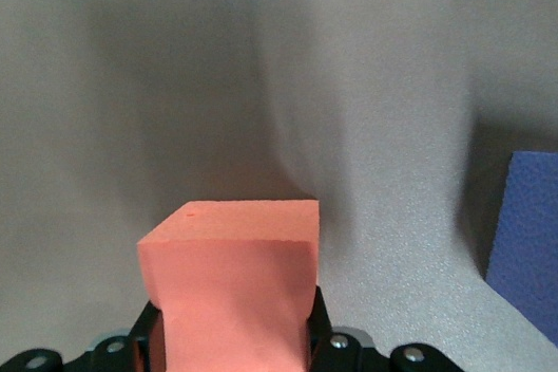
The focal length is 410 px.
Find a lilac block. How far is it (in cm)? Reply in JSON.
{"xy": [544, 258], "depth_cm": 13.6}
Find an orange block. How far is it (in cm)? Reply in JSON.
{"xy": [228, 266], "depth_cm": 13.0}
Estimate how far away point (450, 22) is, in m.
0.176
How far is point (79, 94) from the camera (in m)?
0.198
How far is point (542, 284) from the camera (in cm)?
13.4
